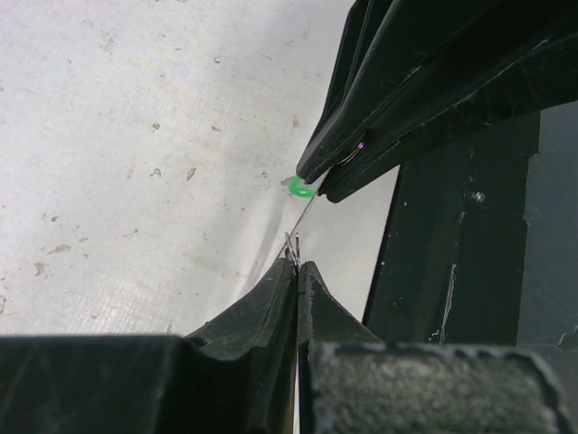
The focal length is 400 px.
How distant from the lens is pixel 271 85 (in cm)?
33.8

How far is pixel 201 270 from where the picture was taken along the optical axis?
0.279 m

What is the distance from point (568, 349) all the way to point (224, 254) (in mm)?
306

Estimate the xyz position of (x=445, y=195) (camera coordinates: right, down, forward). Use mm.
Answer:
(139, -19, 347)

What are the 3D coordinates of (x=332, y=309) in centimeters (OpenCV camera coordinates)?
(1.0, 2.2, 9.4)

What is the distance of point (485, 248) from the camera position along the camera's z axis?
342mm

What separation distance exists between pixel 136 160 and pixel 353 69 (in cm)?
19.0

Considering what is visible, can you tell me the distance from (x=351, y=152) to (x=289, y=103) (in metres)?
0.189

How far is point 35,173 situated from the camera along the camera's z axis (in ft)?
0.894

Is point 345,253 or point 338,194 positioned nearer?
point 338,194

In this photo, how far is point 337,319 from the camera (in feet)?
0.286

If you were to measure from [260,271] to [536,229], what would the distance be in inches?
10.47

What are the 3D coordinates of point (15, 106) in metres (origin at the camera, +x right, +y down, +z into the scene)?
(-0.186, -0.075, 0.282)

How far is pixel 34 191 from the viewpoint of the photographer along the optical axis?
26.9cm

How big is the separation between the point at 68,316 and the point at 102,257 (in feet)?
0.131

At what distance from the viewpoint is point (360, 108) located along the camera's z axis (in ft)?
0.451

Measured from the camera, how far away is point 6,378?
3.3 centimetres

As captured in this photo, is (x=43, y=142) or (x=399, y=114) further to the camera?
(x=43, y=142)

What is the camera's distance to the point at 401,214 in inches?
13.05

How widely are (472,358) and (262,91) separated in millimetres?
326

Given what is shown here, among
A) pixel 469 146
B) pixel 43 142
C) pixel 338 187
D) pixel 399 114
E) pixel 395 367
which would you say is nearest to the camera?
pixel 395 367

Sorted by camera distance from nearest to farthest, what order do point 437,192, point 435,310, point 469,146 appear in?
point 435,310
point 437,192
point 469,146

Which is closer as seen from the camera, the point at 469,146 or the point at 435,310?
the point at 435,310
